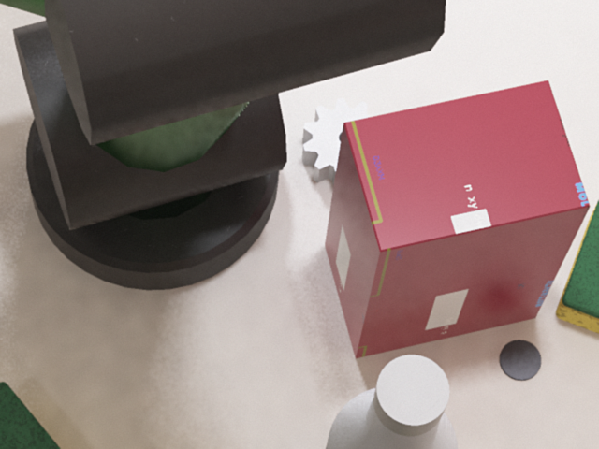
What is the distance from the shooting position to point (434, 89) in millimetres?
1072

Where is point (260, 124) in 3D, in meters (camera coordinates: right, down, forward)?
(-0.019, -0.049, 0.918)

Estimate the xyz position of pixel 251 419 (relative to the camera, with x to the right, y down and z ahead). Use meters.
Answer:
(-0.026, 0.104, 0.993)

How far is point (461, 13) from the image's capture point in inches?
42.96

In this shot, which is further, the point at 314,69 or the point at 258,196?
the point at 258,196

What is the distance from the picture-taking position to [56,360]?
39.39 inches

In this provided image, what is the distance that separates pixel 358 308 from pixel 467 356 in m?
0.086

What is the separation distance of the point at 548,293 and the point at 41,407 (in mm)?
284

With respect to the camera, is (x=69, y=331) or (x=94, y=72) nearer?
(x=94, y=72)

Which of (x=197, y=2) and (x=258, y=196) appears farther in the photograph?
(x=258, y=196)

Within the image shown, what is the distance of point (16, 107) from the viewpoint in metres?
1.056

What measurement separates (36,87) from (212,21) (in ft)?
1.194

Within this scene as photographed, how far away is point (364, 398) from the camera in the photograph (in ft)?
2.746

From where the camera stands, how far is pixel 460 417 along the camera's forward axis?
99.8cm

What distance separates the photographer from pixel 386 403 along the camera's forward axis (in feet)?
2.490

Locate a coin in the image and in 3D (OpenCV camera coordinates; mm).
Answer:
(520, 360), at (120, 74, 1010)

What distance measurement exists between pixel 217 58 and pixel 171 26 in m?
0.019

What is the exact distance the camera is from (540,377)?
1009mm
